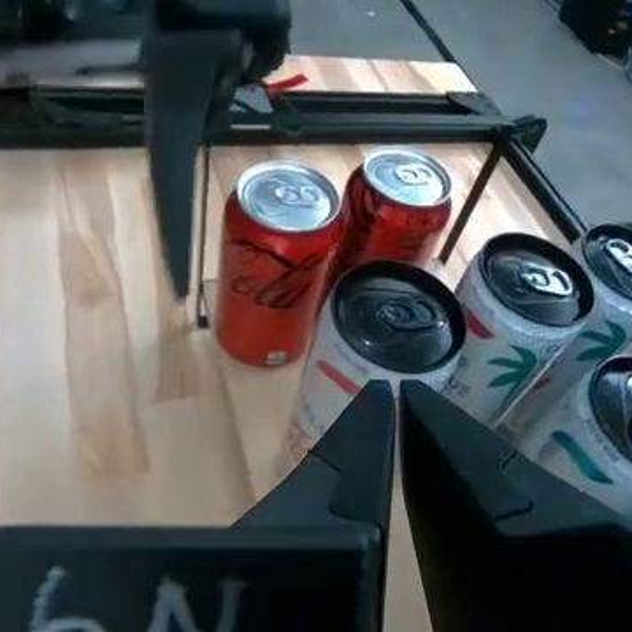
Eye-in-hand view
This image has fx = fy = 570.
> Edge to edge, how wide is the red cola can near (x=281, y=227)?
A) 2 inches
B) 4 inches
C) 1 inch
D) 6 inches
A
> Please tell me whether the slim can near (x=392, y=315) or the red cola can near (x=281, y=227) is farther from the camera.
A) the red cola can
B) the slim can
A
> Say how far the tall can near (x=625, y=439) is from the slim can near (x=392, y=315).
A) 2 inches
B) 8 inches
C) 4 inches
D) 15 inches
C
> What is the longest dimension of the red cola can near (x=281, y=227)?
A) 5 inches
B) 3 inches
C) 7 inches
A
